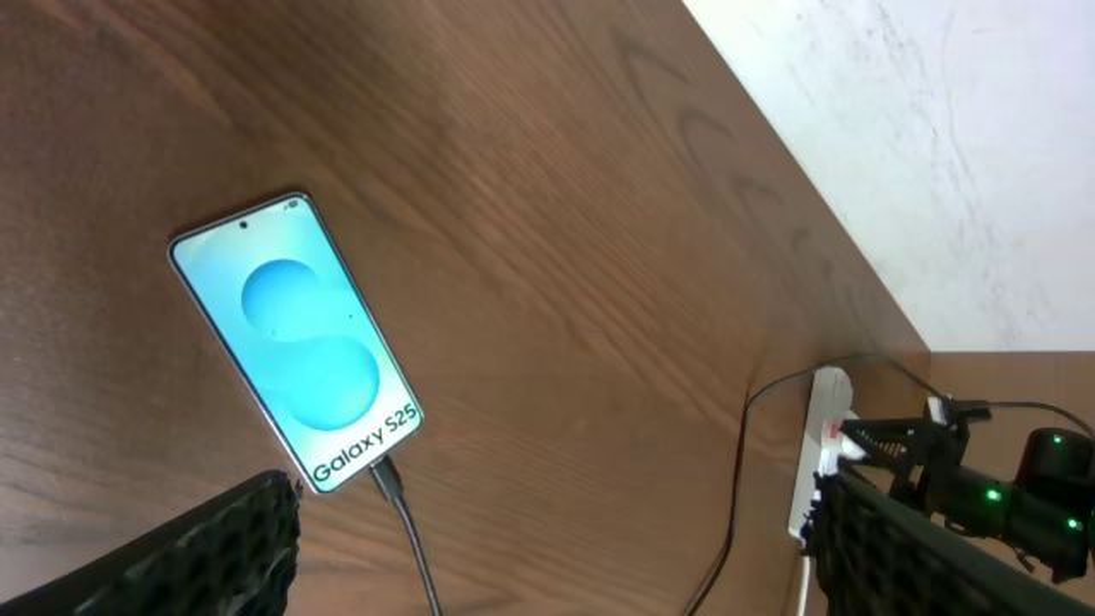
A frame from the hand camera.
Query: How much is the width of the phone (centimeters)?
Result: About 6.8 cm.
Query: The phone length (centimeters)?
Result: About 14.2 cm.
